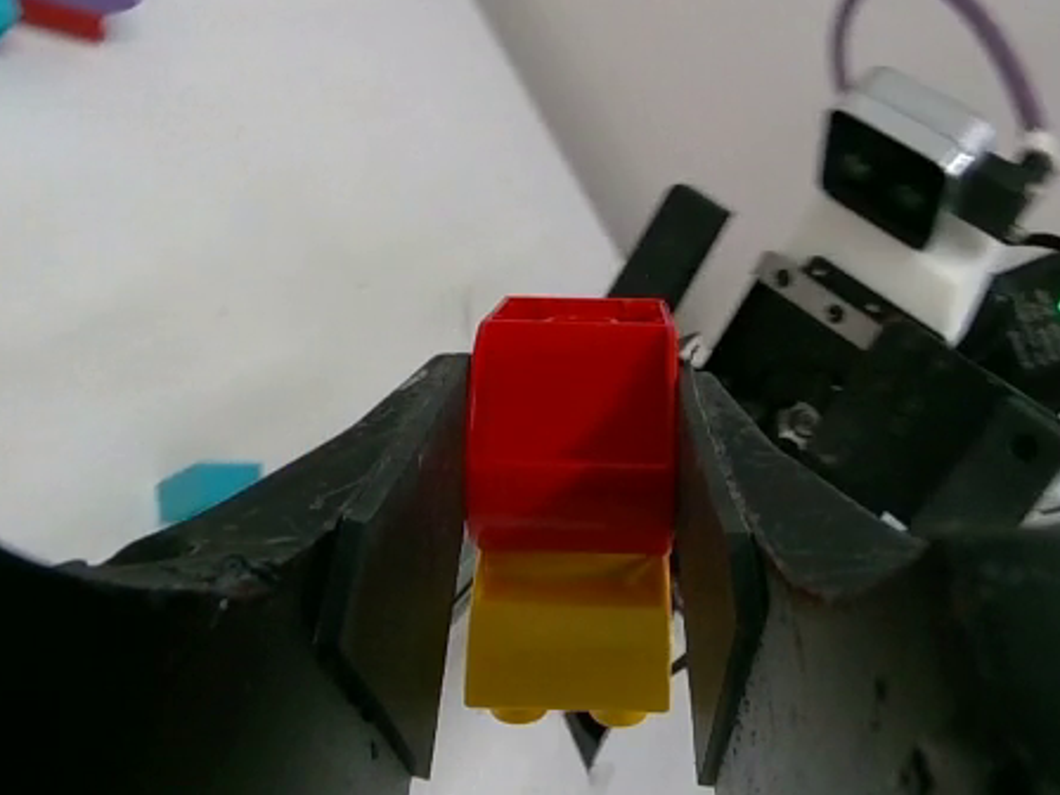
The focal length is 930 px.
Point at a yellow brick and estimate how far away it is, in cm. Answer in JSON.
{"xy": [569, 635], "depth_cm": 14.5}
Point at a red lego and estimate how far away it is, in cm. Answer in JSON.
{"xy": [573, 375], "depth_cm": 14.2}
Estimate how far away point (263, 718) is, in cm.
6.1
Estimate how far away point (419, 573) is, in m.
0.105
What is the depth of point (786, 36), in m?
0.743
